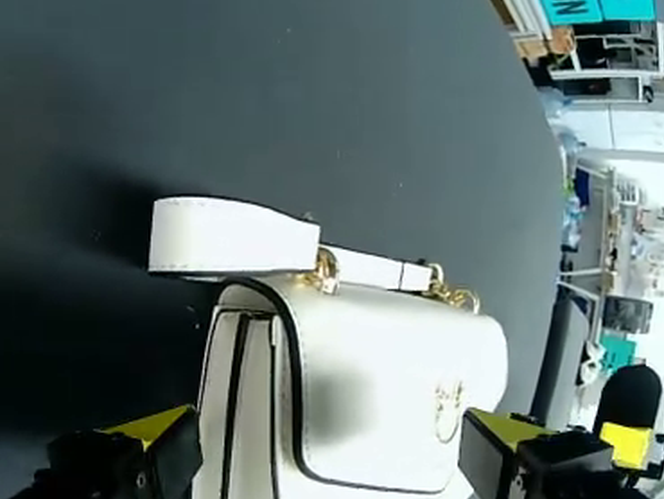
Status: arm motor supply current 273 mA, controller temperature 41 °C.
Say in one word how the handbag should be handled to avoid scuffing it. Gently
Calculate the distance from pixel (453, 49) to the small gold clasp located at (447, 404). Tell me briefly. Looks like 0.281 meters.
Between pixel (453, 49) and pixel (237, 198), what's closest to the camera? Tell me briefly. The closer one is pixel (237, 198).
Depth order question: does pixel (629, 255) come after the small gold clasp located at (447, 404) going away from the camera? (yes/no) Yes
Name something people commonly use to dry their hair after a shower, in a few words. A towel or hair dryer
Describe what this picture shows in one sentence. A white handbag with black edging and gold hardware sits on a dark surface between two gripper jaws, with a cluttered room in the background.
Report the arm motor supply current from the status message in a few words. 273 mA
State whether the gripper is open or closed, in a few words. The gripper is open.
